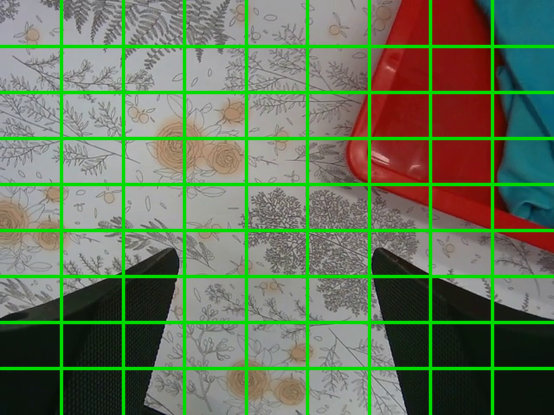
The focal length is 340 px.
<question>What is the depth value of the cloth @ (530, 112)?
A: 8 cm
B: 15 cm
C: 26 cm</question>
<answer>C: 26 cm</answer>
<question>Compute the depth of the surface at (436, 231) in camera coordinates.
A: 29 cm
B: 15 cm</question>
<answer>A: 29 cm</answer>
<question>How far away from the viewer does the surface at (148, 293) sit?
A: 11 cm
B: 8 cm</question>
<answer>A: 11 cm</answer>
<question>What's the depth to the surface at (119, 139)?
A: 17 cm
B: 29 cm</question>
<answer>B: 29 cm</answer>
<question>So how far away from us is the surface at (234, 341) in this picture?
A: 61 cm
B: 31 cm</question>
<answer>B: 31 cm</answer>
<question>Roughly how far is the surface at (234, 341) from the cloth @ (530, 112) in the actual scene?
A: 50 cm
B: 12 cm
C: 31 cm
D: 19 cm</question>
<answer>C: 31 cm</answer>
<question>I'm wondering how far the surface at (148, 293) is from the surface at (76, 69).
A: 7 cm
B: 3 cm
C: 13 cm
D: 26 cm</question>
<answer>D: 26 cm</answer>
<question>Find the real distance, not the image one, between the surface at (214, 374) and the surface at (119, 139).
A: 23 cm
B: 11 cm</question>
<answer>A: 23 cm</answer>
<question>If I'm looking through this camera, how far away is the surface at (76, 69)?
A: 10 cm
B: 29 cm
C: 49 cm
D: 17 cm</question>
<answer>B: 29 cm</answer>
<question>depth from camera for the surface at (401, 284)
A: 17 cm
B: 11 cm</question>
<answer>B: 11 cm</answer>
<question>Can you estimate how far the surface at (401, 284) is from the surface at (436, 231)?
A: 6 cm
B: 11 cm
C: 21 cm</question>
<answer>C: 21 cm</answer>
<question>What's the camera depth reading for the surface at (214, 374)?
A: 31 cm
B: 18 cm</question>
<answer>A: 31 cm</answer>
